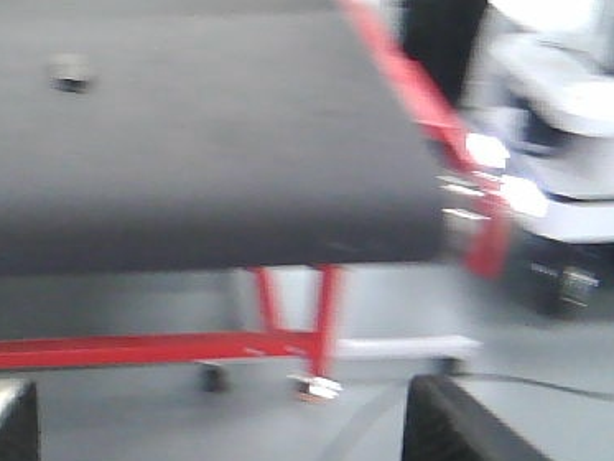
The distance between the lens and the spot at x=448, y=363 is 180.1 cm.
The distance between the lens and the spot at x=112, y=382 is 161.9 cm.
The distance between the lens and the spot at x=390, y=346 is 177.4 cm.
The distance between the lens and the spot at x=28, y=460 is 10.9 cm.
The distance between the lens and the spot at x=129, y=213 is 71.9 cm.
The distance between the lens and the spot at x=35, y=65 is 93.6 cm.
The straight-line distance between the spot at x=390, y=346 and the spot at x=448, y=363 is 13.3 cm.
